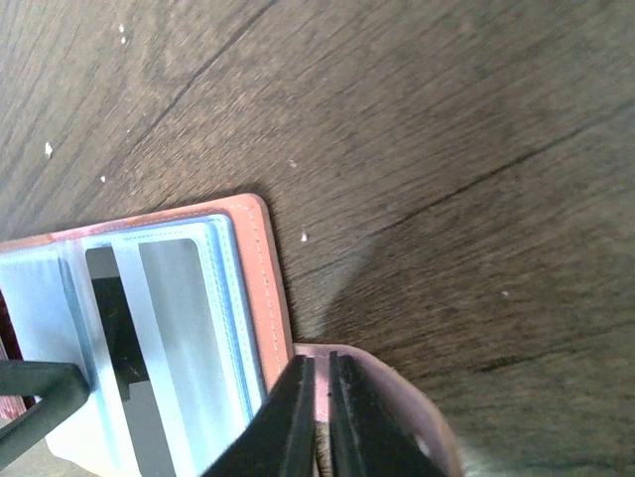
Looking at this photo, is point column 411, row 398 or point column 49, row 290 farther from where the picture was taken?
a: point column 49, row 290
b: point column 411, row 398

a: point column 49, row 290

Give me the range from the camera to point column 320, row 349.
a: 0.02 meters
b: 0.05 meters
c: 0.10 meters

c: 0.10 meters

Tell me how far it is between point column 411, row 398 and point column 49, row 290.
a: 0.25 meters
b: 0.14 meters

b: 0.14 meters

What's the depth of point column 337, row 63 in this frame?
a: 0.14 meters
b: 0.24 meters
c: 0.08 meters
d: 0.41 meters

c: 0.08 meters

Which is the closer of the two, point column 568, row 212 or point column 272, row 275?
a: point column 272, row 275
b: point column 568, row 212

b: point column 568, row 212

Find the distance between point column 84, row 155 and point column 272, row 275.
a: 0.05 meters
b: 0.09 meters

b: 0.09 meters

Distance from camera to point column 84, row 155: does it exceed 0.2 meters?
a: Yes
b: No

b: No

